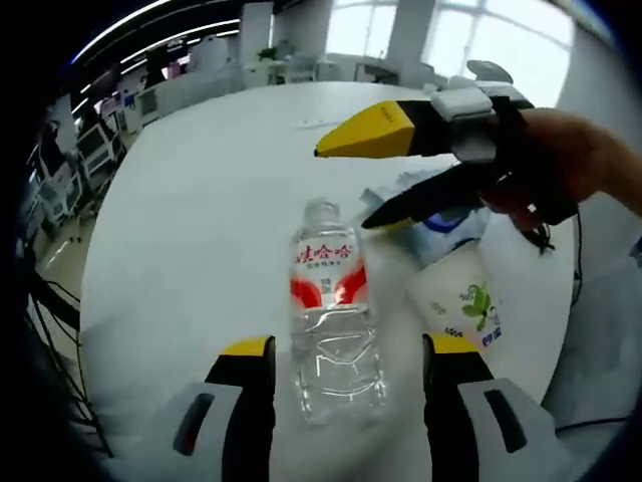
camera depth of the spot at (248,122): 39.1 cm
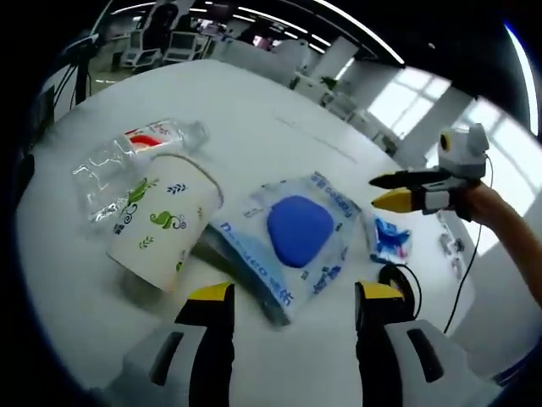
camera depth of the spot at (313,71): 408.8 cm
